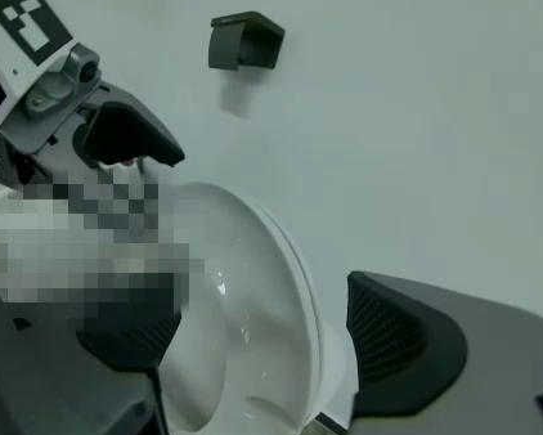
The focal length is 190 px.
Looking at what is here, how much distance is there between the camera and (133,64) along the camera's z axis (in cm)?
83.7

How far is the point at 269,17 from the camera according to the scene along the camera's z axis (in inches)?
12.83

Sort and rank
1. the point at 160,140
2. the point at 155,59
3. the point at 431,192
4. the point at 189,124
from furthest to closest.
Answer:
the point at 155,59 > the point at 189,124 > the point at 431,192 > the point at 160,140

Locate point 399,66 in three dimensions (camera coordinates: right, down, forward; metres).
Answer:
(0.220, -0.240, 0.227)

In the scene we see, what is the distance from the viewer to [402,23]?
0.191 meters

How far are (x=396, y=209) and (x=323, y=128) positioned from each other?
0.203 m

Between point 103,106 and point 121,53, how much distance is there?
1379 millimetres

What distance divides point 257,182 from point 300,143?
15.4 cm

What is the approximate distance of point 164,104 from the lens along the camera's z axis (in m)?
0.732

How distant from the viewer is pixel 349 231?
370 mm

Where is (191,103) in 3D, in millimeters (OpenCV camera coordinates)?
(-300, -412, 596)

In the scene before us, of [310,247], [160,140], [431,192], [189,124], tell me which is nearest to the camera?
[160,140]

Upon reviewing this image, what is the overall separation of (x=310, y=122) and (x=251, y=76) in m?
0.223

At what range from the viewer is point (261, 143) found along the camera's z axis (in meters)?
0.447

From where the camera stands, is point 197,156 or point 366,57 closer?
point 366,57

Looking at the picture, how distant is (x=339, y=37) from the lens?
26.4 centimetres

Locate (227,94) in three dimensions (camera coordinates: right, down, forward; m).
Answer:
(-0.130, -0.354, 0.478)

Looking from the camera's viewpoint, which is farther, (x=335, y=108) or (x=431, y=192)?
(x=335, y=108)

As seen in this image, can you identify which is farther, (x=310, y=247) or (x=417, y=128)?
(x=310, y=247)

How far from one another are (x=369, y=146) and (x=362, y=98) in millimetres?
88

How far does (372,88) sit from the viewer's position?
26.7 cm

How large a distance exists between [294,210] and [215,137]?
13.47 inches

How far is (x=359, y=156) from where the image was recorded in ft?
1.048
